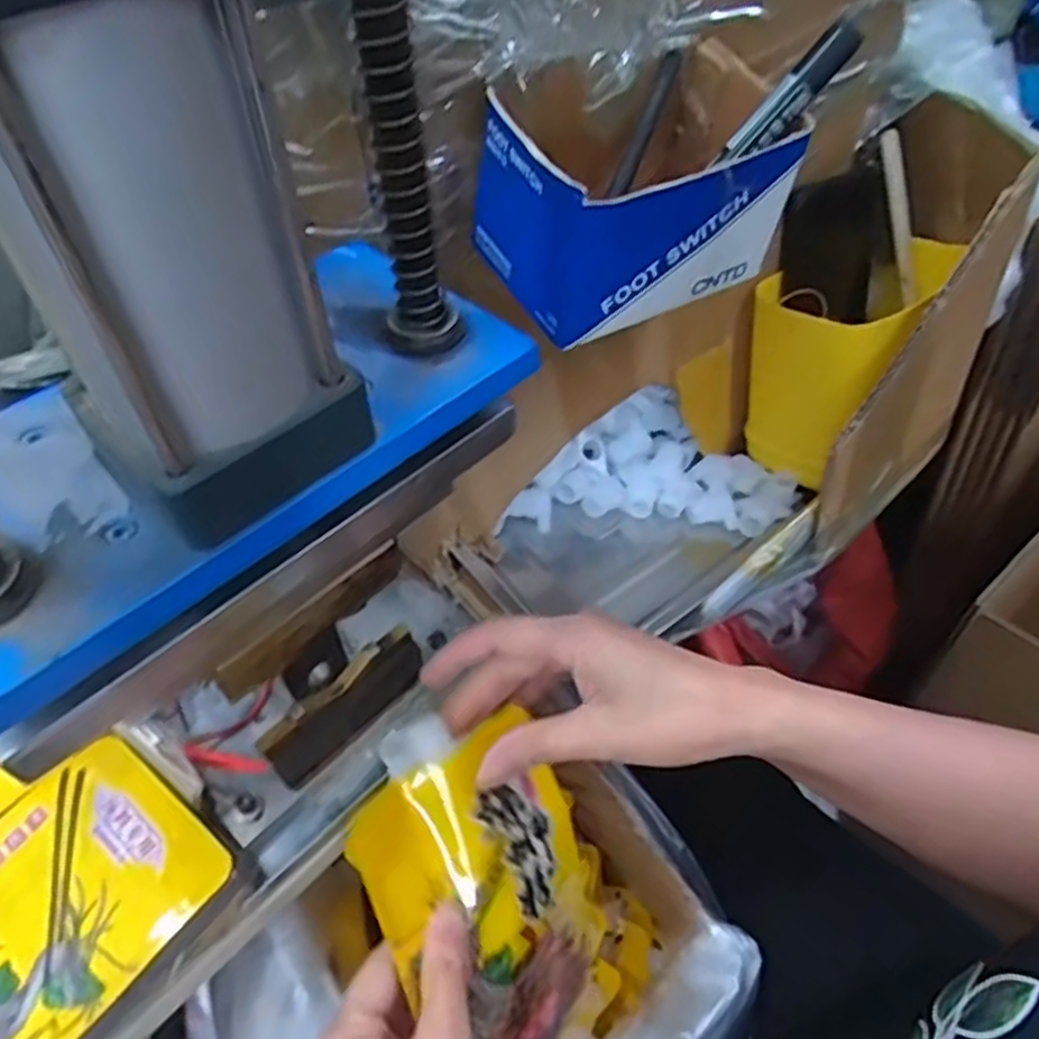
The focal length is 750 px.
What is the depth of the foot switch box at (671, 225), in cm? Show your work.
Endpoints: (473, 217), (781, 214)
Physical size ≈ 13.6 cm
Size in the image = sqrt((781 - 473)^2 + (217 - 214)^2) = 308 px
Distance = focal length * physical size / size in the image = 750 * 13.6 / 308 = 33.1 cm
